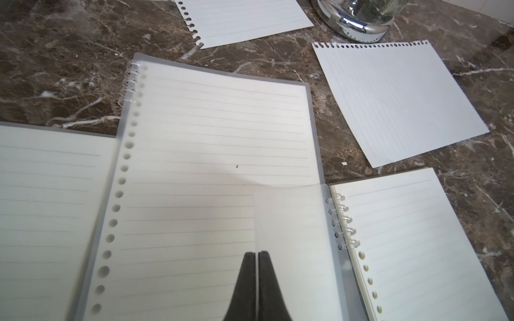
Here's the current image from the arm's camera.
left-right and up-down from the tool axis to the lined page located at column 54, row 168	150 mm left, 22 mm up
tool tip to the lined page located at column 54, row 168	161 mm
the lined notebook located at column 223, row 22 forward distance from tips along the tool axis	218 mm
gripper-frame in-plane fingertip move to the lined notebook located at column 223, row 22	40 mm left, 131 mm up
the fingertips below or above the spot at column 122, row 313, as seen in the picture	above
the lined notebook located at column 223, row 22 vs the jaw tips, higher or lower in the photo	higher
